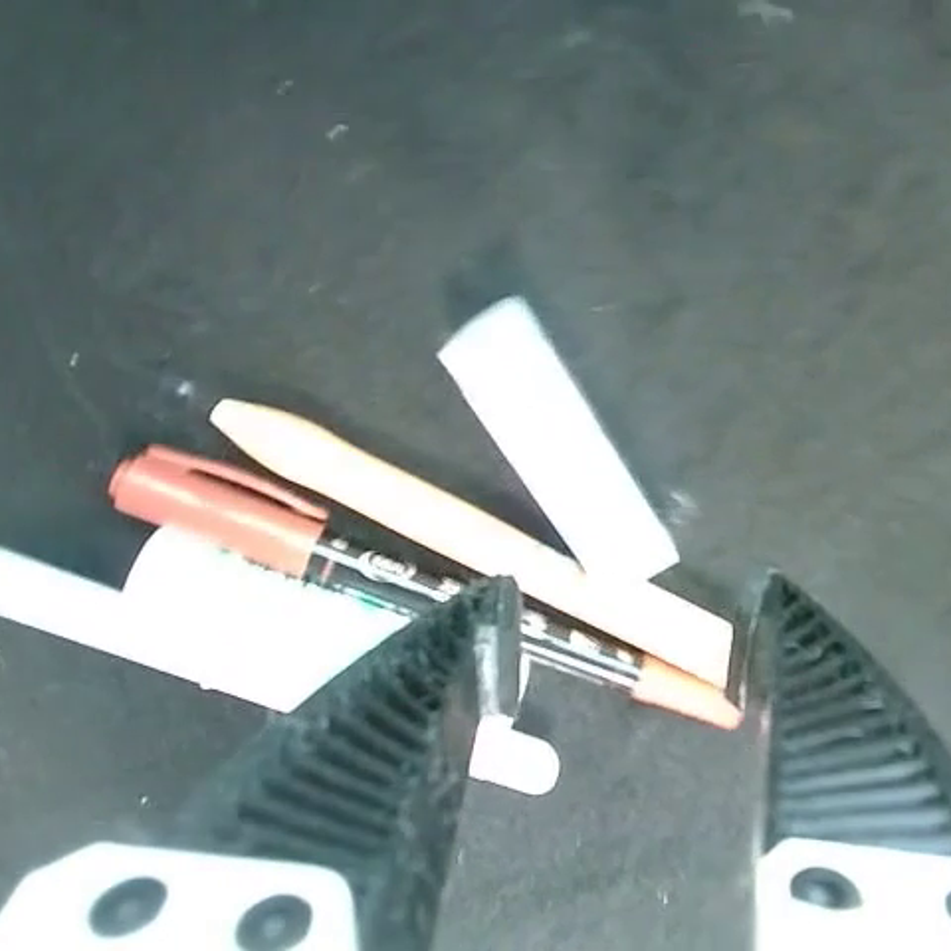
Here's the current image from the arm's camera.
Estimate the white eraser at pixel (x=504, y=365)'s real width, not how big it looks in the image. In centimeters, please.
roughly 2.0 centimeters
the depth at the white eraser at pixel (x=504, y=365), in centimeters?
The camera is 18.3 centimeters from the white eraser at pixel (x=504, y=365).
